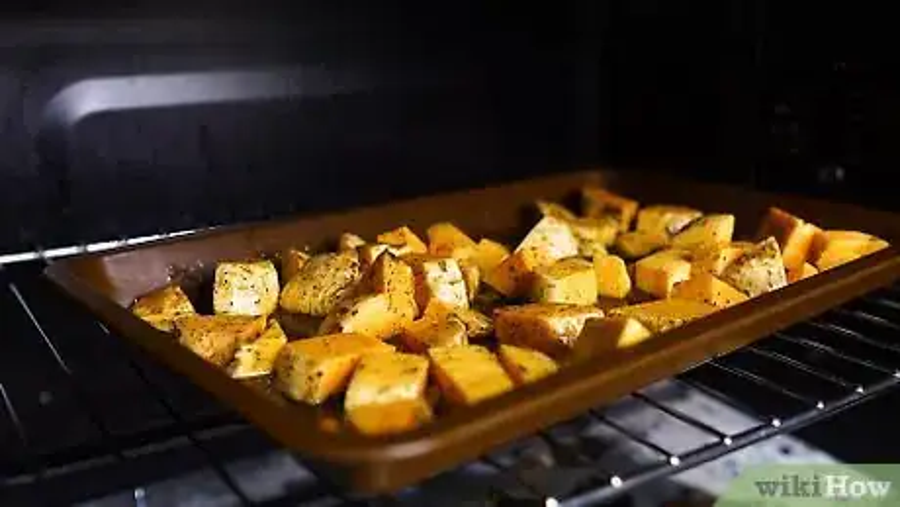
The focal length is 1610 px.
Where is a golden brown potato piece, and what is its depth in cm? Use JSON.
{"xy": [321, 365], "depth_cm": 60.9}
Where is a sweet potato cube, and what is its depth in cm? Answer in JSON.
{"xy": [542, 325], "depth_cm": 64.6}
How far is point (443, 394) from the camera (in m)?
0.60
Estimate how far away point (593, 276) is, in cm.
71.7
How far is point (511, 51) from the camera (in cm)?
84.3
